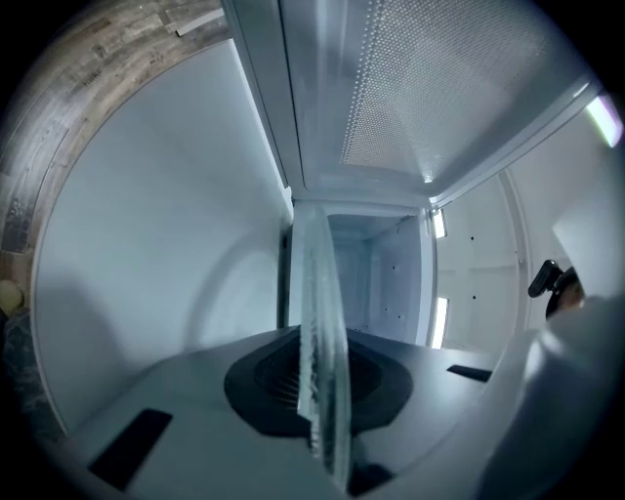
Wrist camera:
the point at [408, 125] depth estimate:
0.085 m
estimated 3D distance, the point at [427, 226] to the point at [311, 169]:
0.208 m
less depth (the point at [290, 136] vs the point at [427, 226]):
The point at [290, 136]
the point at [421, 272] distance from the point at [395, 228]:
0.121 m
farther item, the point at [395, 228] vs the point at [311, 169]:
The point at [395, 228]
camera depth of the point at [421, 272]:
0.202 m
